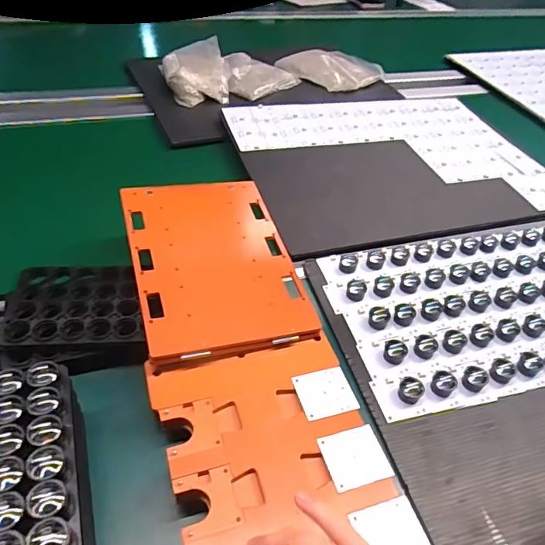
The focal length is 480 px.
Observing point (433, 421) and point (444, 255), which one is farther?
point (444, 255)

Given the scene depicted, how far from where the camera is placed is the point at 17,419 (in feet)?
1.07

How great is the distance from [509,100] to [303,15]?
2.216ft

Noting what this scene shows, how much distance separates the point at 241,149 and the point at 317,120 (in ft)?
0.53

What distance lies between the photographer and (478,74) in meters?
1.05

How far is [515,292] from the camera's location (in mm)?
549

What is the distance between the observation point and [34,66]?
1253 millimetres

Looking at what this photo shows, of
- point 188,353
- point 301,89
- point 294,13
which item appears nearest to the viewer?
point 188,353

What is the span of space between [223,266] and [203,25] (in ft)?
3.85

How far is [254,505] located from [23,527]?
15.0 cm

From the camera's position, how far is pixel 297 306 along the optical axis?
468mm

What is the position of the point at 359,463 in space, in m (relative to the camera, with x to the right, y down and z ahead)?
(0.067, 0.147, 0.370)

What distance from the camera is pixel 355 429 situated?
0.39m

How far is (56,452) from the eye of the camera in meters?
0.31

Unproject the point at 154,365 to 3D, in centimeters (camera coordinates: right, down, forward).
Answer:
(-10.3, 8.0, 41.7)

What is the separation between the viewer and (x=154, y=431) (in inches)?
16.45

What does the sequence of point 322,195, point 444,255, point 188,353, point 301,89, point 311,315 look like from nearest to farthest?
1. point 188,353
2. point 311,315
3. point 444,255
4. point 322,195
5. point 301,89

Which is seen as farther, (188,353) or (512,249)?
(512,249)

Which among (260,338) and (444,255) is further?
(444,255)

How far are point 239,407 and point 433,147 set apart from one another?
58.1cm

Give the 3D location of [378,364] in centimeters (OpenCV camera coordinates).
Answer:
(10.6, 9.1, 47.8)

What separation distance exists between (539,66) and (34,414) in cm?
125.4

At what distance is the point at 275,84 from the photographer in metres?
0.90
